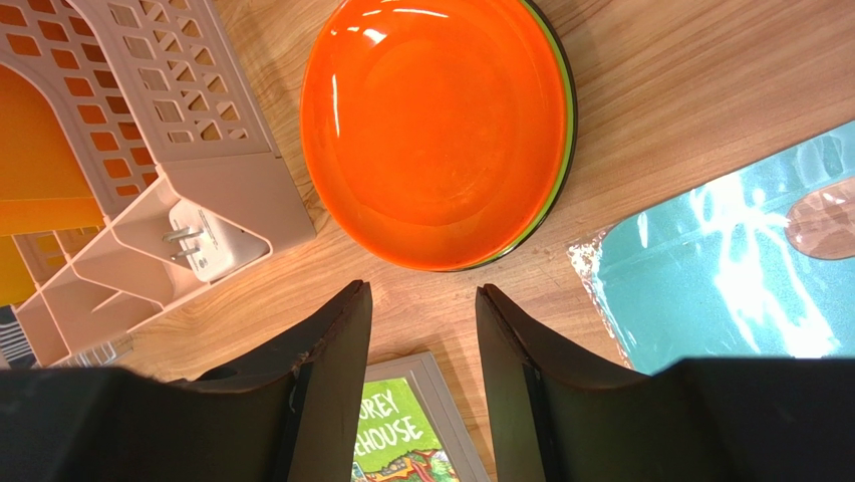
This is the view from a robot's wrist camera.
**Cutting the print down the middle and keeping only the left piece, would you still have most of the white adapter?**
yes

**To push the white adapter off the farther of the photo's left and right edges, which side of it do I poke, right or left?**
left

